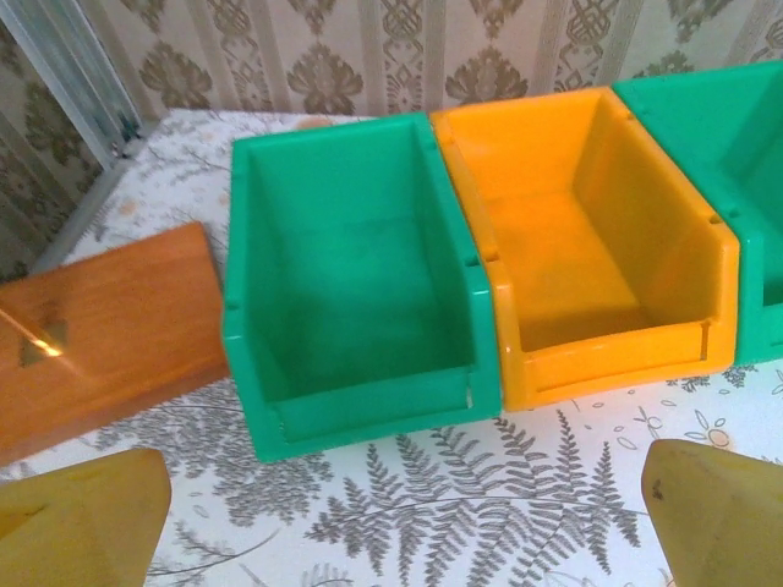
Looking down the gripper's axis, the fingertips are behind the flat wooden block @ [98, 330] by 18 centimetres.
To be level with the orange bin @ [589, 232], the gripper must still advance 25 centimetres.
Measured left/right from the fingertips, the green bin @ [356, 281] sits 3 centimetres left.
Measured sideways from the fingers, the position of the flat wooden block @ [98, 330] is 18 centimetres left.
